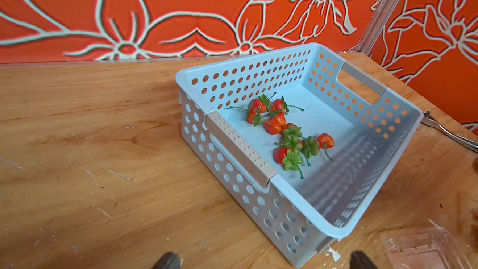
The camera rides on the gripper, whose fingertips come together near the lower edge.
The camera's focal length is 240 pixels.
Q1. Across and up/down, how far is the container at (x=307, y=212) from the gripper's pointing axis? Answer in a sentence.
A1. In the gripper's frame, pointing the fingers straight at the container at (x=307, y=212) calls for a shift of 3.1 centimetres to the right and 4.3 centimetres down.

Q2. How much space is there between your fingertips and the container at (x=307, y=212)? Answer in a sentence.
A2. The straight-line distance between the gripper tips and the container at (x=307, y=212) is 8.6 centimetres.

